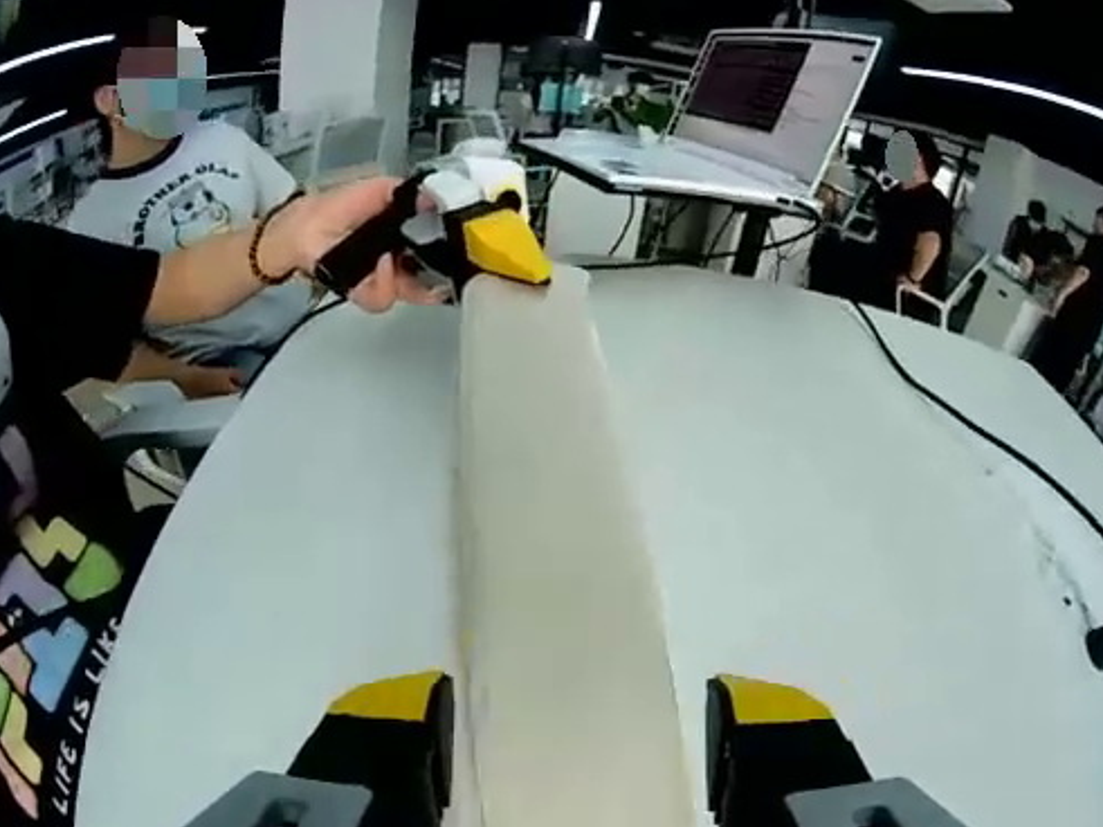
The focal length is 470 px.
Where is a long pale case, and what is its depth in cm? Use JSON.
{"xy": [558, 580], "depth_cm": 11.3}
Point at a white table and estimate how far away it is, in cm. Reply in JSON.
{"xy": [861, 560], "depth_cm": 21.7}
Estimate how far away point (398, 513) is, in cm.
20.8
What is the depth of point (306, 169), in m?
1.816
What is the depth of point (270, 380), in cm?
27.1
